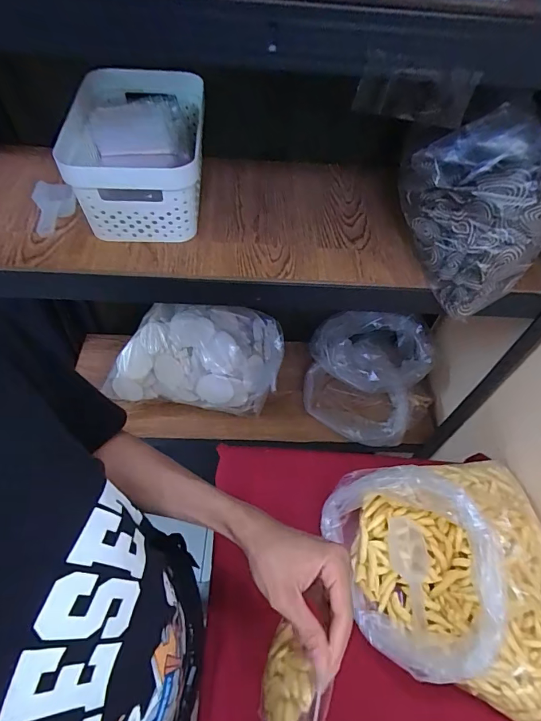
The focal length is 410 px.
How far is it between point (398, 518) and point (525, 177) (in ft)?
1.618

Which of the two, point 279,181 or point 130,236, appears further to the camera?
point 279,181

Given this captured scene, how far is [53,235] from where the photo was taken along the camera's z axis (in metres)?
0.590

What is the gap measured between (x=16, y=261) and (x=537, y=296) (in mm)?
722

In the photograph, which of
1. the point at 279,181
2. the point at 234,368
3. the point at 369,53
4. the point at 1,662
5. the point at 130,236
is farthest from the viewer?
the point at 234,368

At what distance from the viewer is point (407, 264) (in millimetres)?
584

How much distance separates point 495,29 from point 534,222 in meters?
0.217

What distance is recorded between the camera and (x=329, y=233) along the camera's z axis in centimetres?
63.0

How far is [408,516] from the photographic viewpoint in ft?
2.104

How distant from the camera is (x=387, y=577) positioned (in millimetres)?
614

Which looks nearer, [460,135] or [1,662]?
[1,662]

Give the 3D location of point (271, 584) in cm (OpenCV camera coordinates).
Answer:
(0.1, 20.0, 36.9)

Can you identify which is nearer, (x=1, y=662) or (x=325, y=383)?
(x=1, y=662)

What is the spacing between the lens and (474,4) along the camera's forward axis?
1.096 feet

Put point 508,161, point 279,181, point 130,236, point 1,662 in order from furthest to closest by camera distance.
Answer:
1. point 279,181
2. point 130,236
3. point 508,161
4. point 1,662

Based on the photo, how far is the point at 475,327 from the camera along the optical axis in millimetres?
940

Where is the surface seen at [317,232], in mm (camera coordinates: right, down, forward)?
(71, -194, 626)

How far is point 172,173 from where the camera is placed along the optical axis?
507 millimetres

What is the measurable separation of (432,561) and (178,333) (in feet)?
2.044

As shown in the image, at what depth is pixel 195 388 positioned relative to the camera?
87.3cm

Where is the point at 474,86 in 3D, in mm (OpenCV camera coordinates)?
(179, -240, 362)

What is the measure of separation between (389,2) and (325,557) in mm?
465

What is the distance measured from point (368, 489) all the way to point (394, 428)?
1.206 feet
